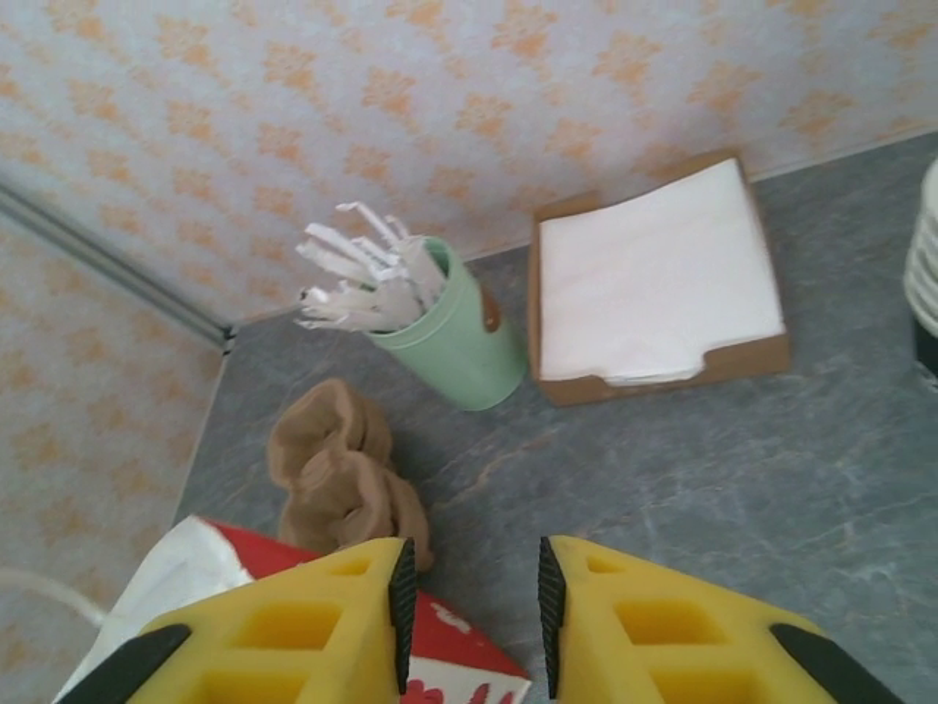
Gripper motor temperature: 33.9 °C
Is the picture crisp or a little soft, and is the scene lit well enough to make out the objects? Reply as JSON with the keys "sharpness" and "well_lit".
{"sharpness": "a little soft", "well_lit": true}
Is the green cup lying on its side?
No, it's standing upright.
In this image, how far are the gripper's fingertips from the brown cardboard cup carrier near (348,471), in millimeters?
432 millimetres
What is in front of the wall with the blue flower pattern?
The flower pattern is orange, not blue; a dark grey counter with several items is in front of it.
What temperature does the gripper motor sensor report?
The gripper motor sensor reports 33.9 °C.
